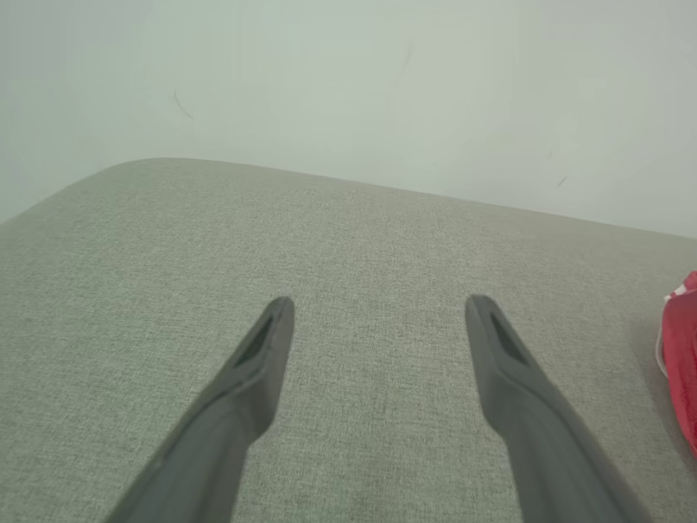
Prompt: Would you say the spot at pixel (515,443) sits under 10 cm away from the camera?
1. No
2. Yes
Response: 2.

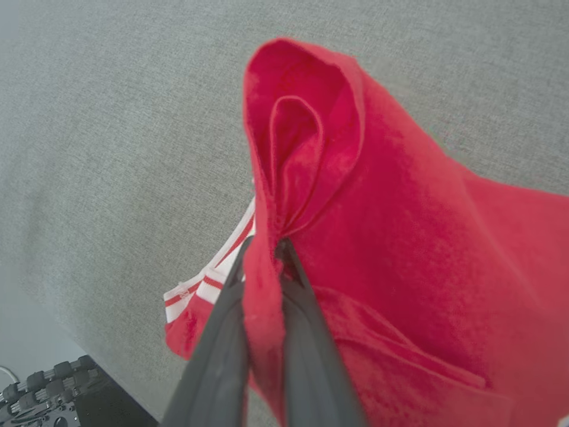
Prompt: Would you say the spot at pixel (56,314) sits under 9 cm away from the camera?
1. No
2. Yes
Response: 1.

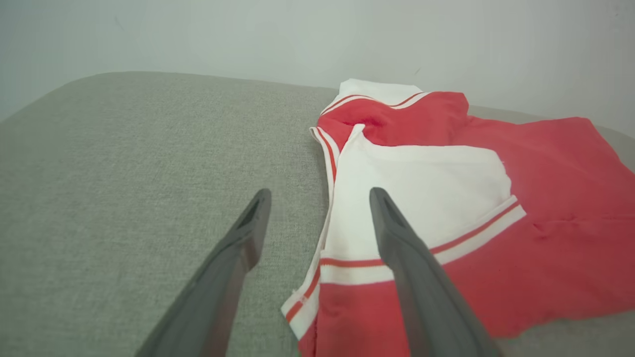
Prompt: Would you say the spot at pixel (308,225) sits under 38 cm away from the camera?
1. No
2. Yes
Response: 2.

